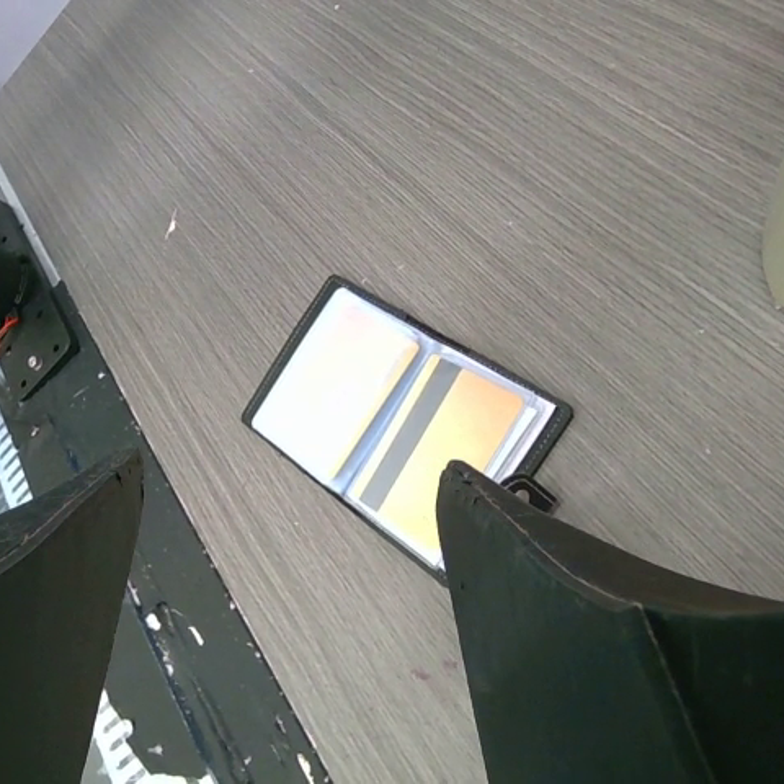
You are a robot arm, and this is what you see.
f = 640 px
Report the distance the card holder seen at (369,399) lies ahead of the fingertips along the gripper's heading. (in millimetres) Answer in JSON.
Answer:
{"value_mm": 135}
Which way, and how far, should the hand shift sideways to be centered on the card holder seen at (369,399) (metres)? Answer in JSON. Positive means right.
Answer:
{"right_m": 0.040}
